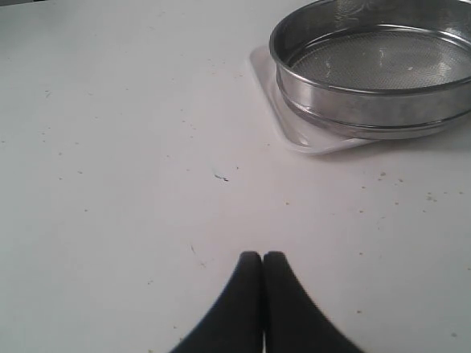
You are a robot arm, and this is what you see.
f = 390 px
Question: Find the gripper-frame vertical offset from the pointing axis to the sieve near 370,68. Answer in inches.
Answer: up 1.2 in

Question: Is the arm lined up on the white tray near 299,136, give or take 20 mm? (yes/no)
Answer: no

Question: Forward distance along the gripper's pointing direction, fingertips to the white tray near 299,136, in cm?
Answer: 24.1 cm

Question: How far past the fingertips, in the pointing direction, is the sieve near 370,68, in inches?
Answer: 12.5 in

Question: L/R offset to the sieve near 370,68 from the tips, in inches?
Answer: right 4.6 in

